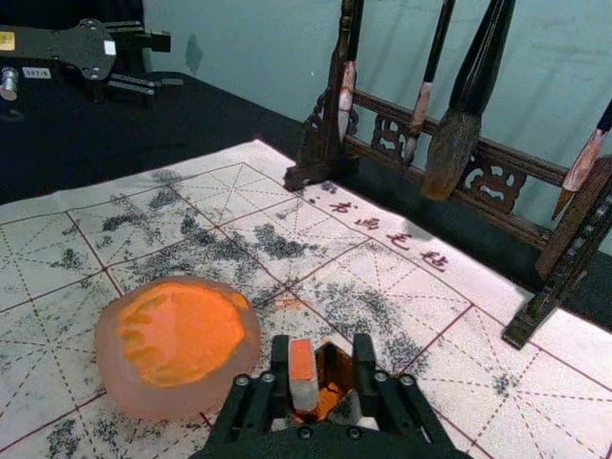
### What's the camera's distance to pixel <198, 77>?
a: 0.36 meters
b: 0.76 meters
b

### Calculate the distance from the block @ <303, 375> to pixel <403, 182>.
a: 0.34 meters
b: 0.20 meters
c: 0.55 meters
d: 0.12 meters
a

### Seen from the camera, which is farther off, pixel <403, 182> or the block @ <303, 375>?
a: the block @ <303, 375>
b: pixel <403, 182>
b

